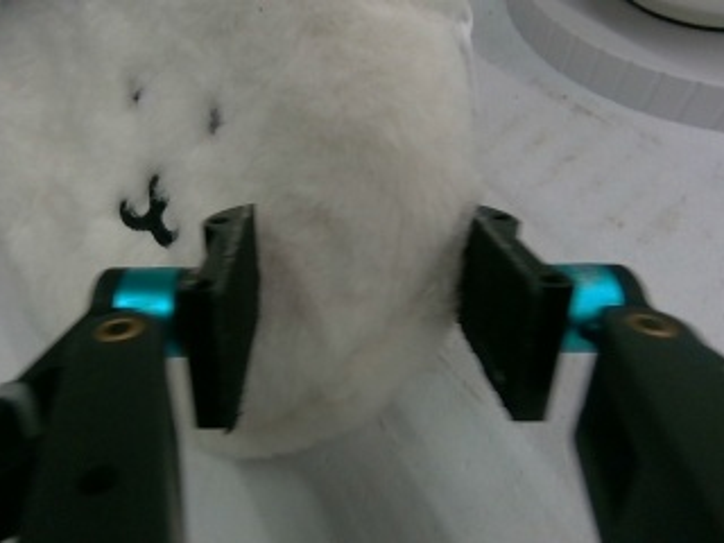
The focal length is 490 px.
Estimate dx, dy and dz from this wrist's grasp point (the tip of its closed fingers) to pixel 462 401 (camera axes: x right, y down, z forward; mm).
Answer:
(26, 26, 11)

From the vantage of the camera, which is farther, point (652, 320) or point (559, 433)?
point (559, 433)

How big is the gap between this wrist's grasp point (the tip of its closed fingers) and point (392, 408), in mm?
31

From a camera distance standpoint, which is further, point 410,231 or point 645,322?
point 410,231

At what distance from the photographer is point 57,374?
65 millimetres

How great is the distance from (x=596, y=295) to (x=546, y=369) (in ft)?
0.051

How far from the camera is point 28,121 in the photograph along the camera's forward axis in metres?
0.151

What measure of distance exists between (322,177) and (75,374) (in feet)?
0.200

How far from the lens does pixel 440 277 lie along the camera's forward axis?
0.106 meters

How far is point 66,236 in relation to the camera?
14.0cm

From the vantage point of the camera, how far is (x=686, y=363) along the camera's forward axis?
69 millimetres

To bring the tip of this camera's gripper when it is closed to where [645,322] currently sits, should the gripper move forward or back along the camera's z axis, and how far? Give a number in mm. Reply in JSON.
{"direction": "back", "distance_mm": 35}

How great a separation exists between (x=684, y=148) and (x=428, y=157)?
104 millimetres

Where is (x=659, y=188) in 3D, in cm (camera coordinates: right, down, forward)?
(8.8, -2.4, 15.4)

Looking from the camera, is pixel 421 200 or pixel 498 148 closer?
pixel 421 200

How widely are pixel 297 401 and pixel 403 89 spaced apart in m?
0.073

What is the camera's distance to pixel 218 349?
0.074 meters

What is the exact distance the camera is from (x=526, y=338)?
8.0 centimetres

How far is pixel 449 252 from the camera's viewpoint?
0.106m

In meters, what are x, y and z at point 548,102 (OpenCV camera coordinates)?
(0.064, -0.059, 0.177)

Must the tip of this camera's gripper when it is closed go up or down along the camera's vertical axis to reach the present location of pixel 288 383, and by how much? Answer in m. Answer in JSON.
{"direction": "down", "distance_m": 0.018}

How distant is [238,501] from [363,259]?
0.217 ft

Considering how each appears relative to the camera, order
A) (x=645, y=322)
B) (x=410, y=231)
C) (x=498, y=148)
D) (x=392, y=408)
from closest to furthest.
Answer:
(x=645, y=322) → (x=410, y=231) → (x=392, y=408) → (x=498, y=148)

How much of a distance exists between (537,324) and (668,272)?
8.1 cm

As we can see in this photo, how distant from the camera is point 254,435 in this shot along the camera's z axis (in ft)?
0.391

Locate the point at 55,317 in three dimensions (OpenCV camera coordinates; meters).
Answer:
(-0.088, 0.013, 0.133)

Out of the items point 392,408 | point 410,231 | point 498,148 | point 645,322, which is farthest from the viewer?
point 498,148
